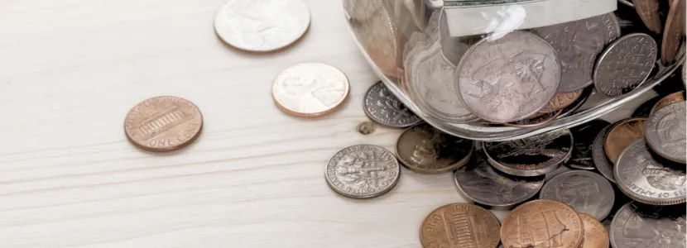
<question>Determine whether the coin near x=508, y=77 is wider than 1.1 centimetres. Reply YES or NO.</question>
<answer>YES</answer>
